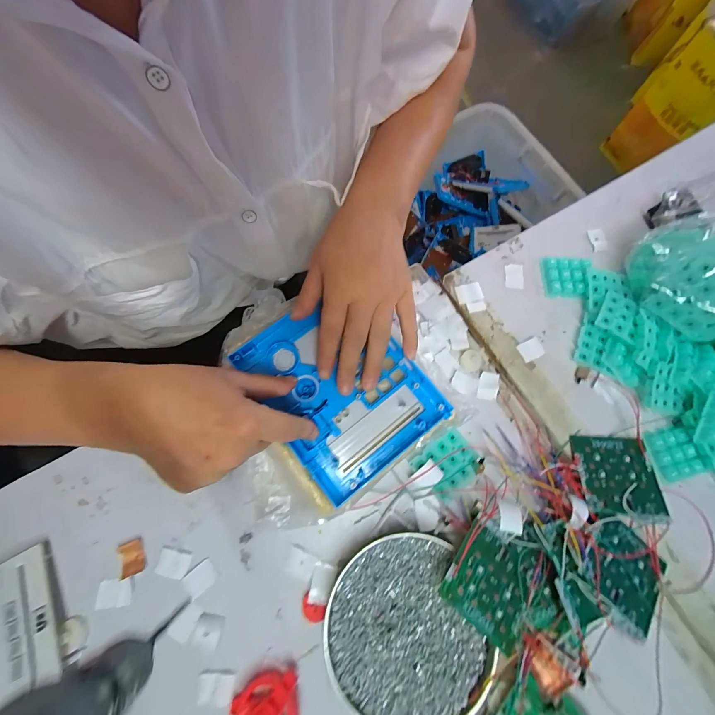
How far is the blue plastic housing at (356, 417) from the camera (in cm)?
28.4
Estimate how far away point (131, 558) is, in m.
0.267
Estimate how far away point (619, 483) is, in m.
0.284
